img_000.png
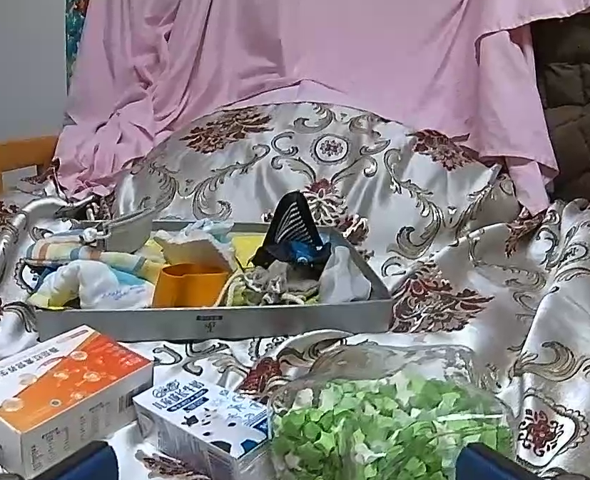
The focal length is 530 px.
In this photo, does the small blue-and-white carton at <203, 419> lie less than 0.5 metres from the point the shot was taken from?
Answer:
yes
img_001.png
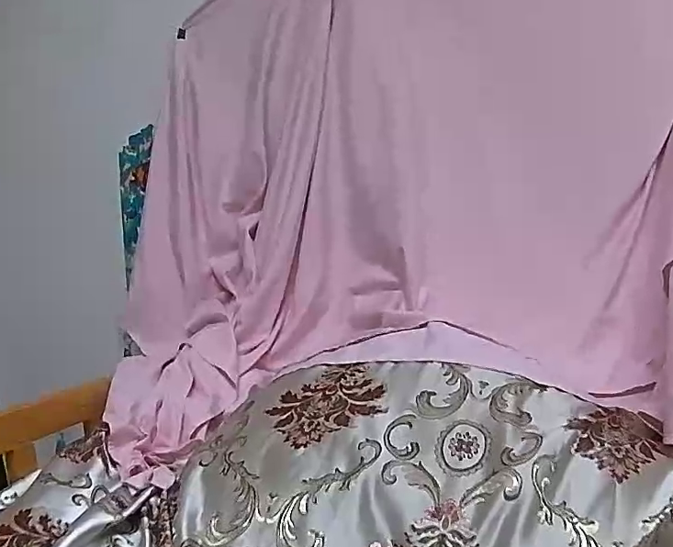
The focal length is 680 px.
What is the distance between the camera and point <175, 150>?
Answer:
1.350 metres
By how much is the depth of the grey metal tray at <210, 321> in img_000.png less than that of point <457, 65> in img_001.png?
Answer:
0.699 metres
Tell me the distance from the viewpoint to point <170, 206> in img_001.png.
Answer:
1.346 metres
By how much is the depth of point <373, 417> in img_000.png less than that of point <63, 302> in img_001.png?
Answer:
1.261 metres
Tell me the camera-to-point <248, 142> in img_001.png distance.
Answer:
1.330 metres
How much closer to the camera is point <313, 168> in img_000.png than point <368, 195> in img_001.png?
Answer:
0.414 metres
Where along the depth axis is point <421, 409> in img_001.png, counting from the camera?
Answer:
0.832 metres
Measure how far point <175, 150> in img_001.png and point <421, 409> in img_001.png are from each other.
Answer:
0.793 metres
